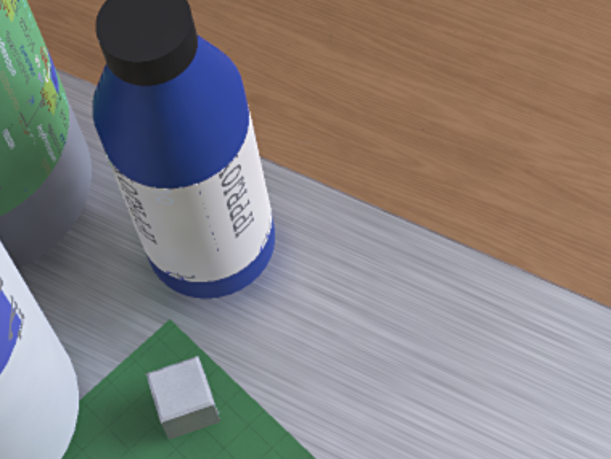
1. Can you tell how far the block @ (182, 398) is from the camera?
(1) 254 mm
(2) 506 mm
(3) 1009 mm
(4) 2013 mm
(2)
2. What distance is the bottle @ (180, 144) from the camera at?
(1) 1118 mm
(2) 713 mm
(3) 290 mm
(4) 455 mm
(4)
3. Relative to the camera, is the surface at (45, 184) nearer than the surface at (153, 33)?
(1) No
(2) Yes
(1)
